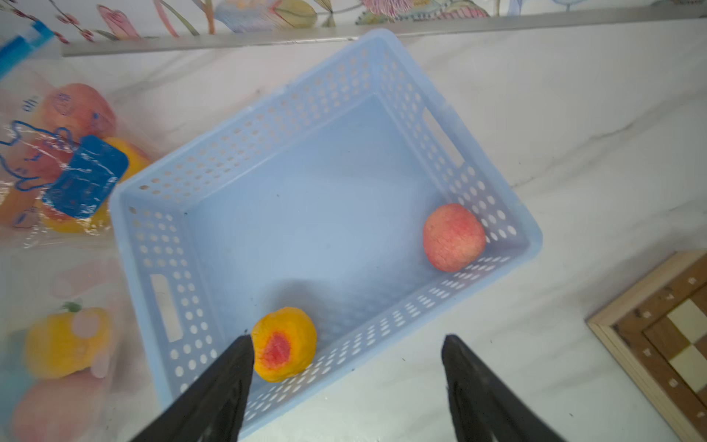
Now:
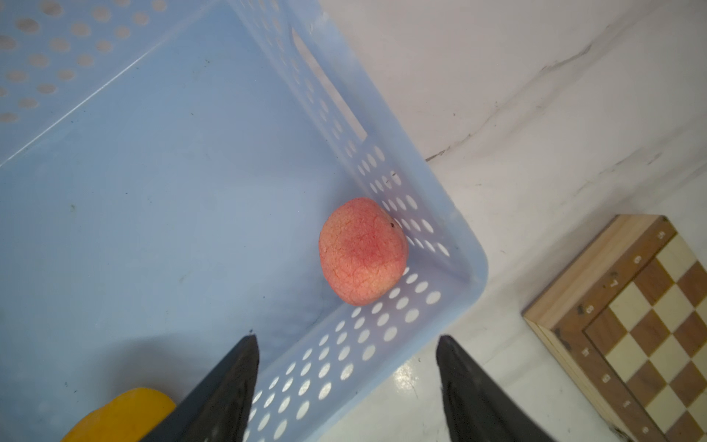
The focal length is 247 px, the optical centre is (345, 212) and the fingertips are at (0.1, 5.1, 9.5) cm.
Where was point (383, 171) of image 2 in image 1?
[472, 183]
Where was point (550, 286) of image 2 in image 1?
[612, 301]
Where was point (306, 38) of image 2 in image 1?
[435, 113]
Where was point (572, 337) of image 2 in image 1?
[631, 335]
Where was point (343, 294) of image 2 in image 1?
[441, 257]
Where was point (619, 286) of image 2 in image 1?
[676, 300]
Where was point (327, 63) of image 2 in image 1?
[446, 124]
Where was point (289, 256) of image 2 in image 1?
[397, 241]
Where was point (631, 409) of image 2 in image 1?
out of view
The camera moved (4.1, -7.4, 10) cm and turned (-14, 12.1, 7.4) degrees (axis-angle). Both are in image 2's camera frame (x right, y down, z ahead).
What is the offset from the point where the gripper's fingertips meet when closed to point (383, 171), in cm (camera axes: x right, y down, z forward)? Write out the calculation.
Match in image 1: (472, 183)
Lens distortion: small
Corrected for the turn = (472, 183) rotated by (14, -12.1, -7.4) degrees = (409, 111)
Parallax in y = 111 - 171 = -60 px
Pixels from centre = 111 - 212 = -101 px
Depth = (focal length × move down - pixels from centre × move ahead) / parallax = (247 × (-7.4) - (-101) × 10) / (-60) = (-1827.8 - (-1010)) / (-60) = -817.8 / (-60) = 13.6 cm
Right of the camera ≈ 2.1 cm
Down from the camera ≈ -2.1 cm
From the fingertips = (right, down, depth) - fingertips = (2.1, -2.1, 13.6) - (0.1, 5.1, 9.5) = (2.0, -7.2, 4.1) cm
Between the fingers? no
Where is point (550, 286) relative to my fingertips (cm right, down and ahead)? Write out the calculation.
Match in image 1: (612, 301)
Lens distortion: small
Corrected for the turn = (612, 301) rotated by (14, -12.1, -7.4) degrees = (516, 203)
Parallax in y = 203 - 286 = -83 px
Pixels from centre = 203 - 212 = -9 px
Depth = (focal length × move down - pixels from centre × move ahead) / parallax = (247 × (-7.4) - (-9) × 10) / (-83) = (-1827.8 - (-90)) / (-83) = -1737.8 / (-83) = 20.9 cm
Right of the camera ≈ 17.4 cm
Down from the camera ≈ 5.9 cm
From the fingertips = (right, down, depth) - fingertips = (17.4, 5.9, 20.9) - (0.1, 5.1, 9.5) = (17.3, 0.8, 11.4) cm
Between the fingers? no
